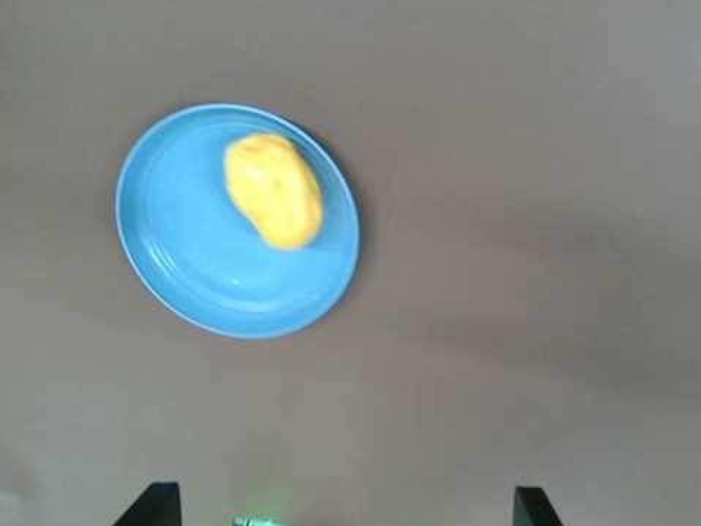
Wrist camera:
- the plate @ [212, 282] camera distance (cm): 51
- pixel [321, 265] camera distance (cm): 48
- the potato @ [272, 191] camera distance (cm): 42
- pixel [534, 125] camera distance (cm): 43
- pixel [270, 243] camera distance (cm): 45
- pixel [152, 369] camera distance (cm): 56
